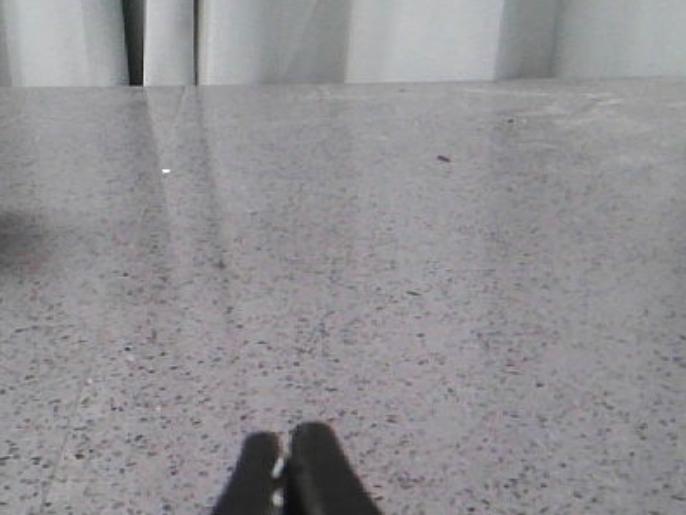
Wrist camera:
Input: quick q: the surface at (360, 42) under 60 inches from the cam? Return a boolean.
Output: True
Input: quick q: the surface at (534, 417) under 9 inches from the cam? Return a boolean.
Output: False
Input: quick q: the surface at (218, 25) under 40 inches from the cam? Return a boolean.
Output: True
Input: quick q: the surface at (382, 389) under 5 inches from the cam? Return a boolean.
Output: False
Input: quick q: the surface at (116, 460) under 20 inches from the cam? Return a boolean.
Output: True
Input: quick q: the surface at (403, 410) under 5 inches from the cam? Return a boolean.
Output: False
